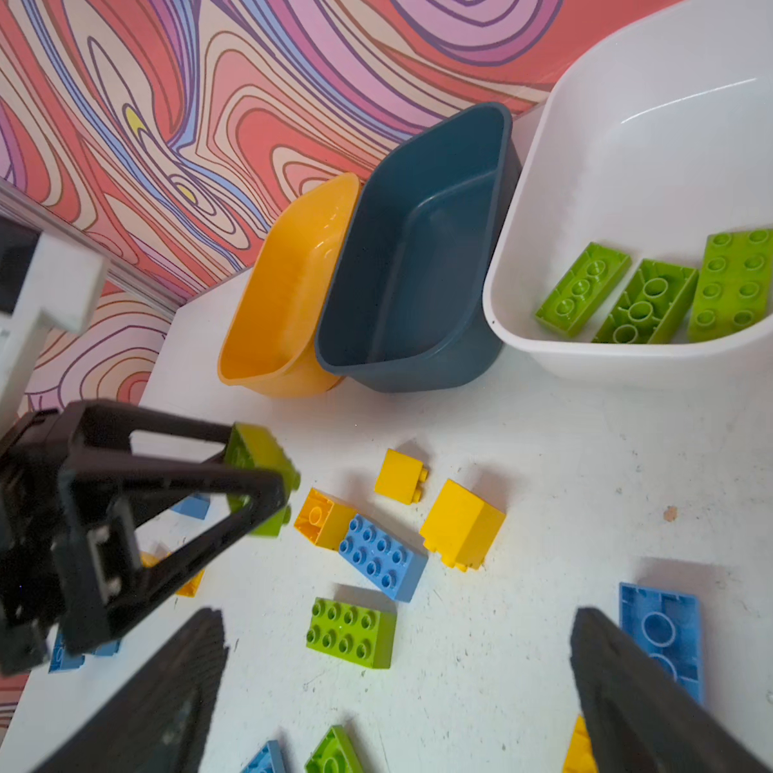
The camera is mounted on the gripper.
Input: Shove the green brick at pixel [740, 256] toward the blue brick at pixel [388, 562]: does it go right or left in this picture?
Options: right | left
Output: left
Input: Sliding the blue brick at pixel [388, 562] straight sideways in the image until it meets the green brick at pixel [740, 256], which direction would it travel: left or right?
Options: left | right
Output: right
Input: If the photo were rotated a quarter turn counterclockwise, would the white tub at pixel [693, 133] end up nearer the top or bottom?
Options: bottom | top
Output: top
